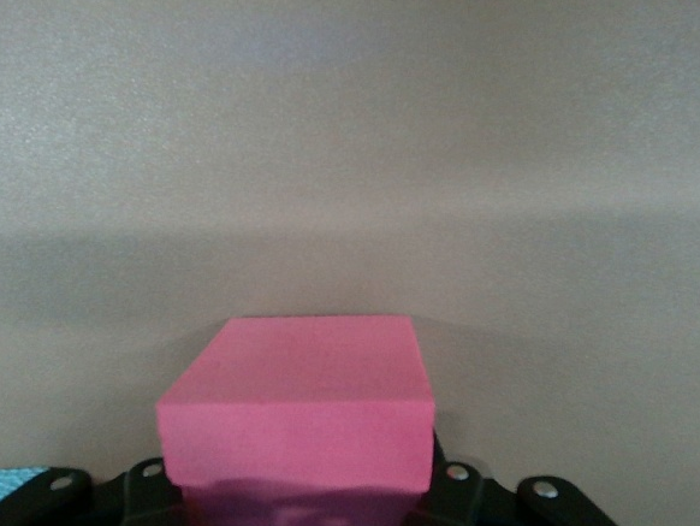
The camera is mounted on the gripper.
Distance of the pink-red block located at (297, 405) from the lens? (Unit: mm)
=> 96
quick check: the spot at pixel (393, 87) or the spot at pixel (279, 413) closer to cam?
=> spot at pixel (279, 413)
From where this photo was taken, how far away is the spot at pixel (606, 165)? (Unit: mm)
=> 148
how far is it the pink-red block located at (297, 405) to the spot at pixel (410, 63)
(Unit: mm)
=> 106
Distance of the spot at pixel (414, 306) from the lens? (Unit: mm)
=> 156
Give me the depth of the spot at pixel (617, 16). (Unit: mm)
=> 140
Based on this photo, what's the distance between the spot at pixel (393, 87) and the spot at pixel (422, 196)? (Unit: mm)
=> 35
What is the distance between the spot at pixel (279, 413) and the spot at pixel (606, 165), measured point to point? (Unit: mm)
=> 126
